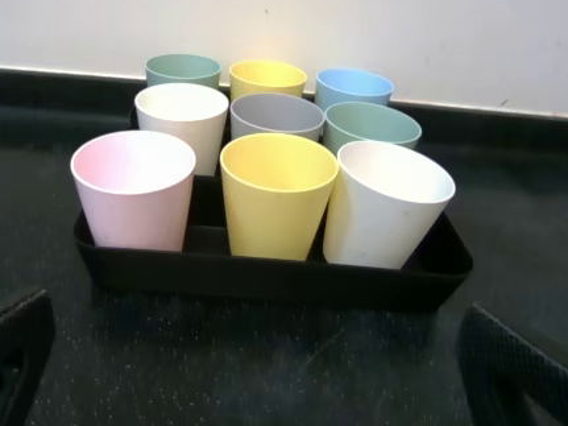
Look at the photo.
For the yellow cup near <278, 168> versus the slightly white cup near <378, 239>, closer to the camera is the slightly white cup.
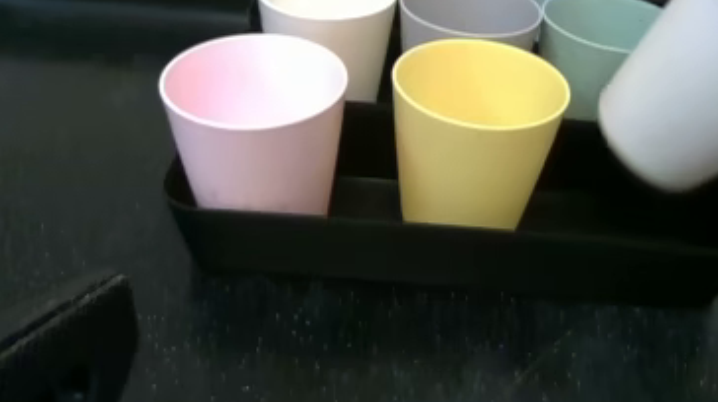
For the yellow cup near <482, 93> versus the grey cup near <482, 8>, closer to the camera is the yellow cup.
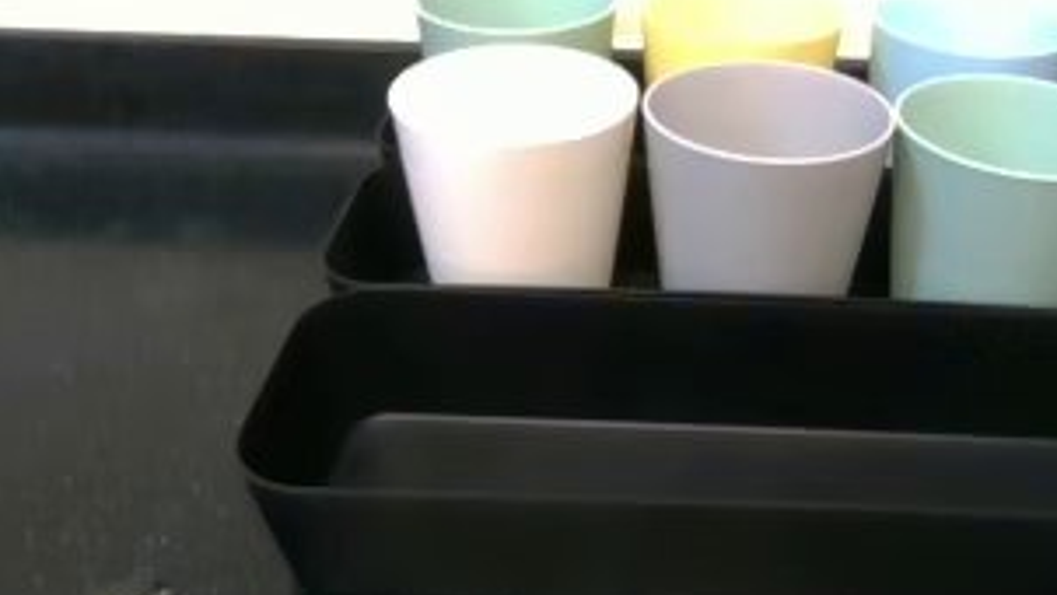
For the yellow cup near <719, 22> versus the teal cup near <1016, 183>, closer to the camera is the teal cup.
